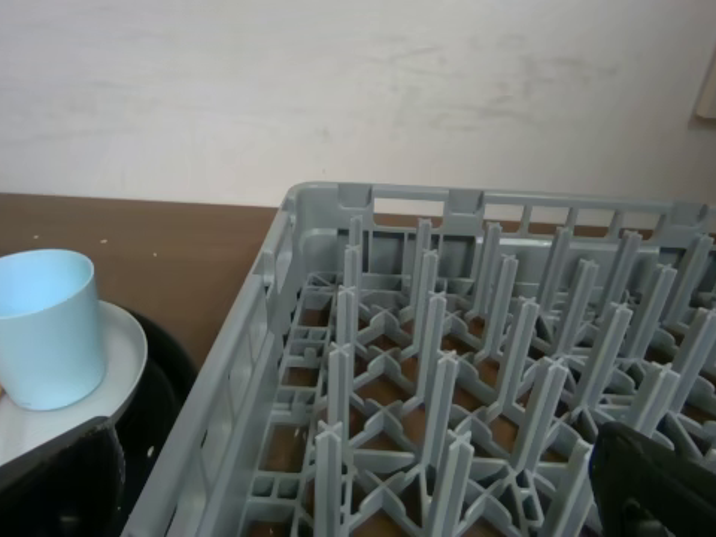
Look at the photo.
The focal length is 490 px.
Q1. What's the distance between point (416, 167) and point (636, 458)? Measure in centimeters. Roughly is fine.
A1. 54 cm

Q2. Please tell me the depth of point (430, 284) as seen from the camera. Measure in centimeters. Roughly is fine.
A2. 40 cm

Q3. Compare the depth of point (548, 44) and point (479, 206). Which is farther?
A3. point (548, 44)

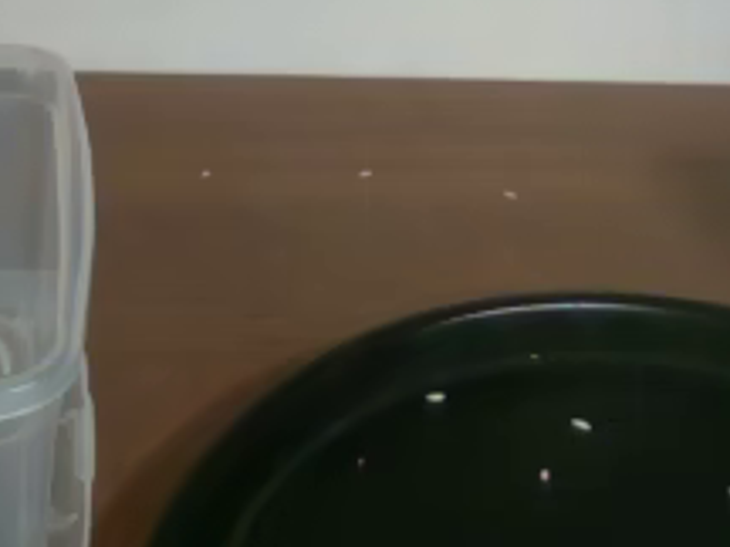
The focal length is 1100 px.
Q4. What's the distance between point (576, 541) and point (336, 484)? Measure in centimeters. Roughly is fine.
A4. 8 cm

Q5. Please tell me the depth of point (610, 167) as seen from the camera. Measure in centimeters. Roughly is fine.
A5. 59 cm

Q6. Compare the depth of point (542, 241) and point (278, 99). Which is farther?
A6. point (278, 99)

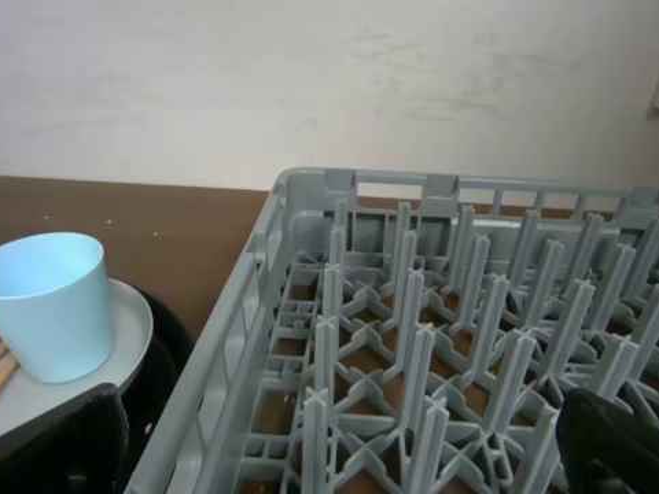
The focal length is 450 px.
Q7. What's the distance between point (151, 461) and point (625, 405)? Measure in centimeters. Roughly is fine.
A7. 29 cm

Q8. Please tell me the depth of point (151, 461) as seen from the camera. Measure in centimeters. Roughly is fine.
A8. 16 cm

Q9. Compare the depth of point (8, 308) and point (157, 280). Which is farther?
A9. point (157, 280)

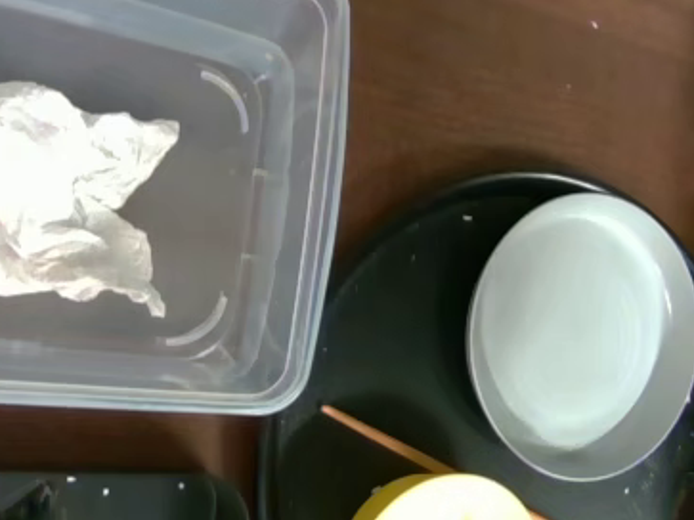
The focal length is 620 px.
Q10. What's the distance between point (56, 253) and point (77, 224)? Measure in centimeters. Roughly is fine.
A10. 2 cm

Q11. Please tell me the depth of point (520, 224) as seen from the camera. Measure in centimeters. Roughly is fine.
A11. 38 cm

Q12. Compare the depth of point (41, 289) and point (628, 64). Which is farther?
A12. point (628, 64)

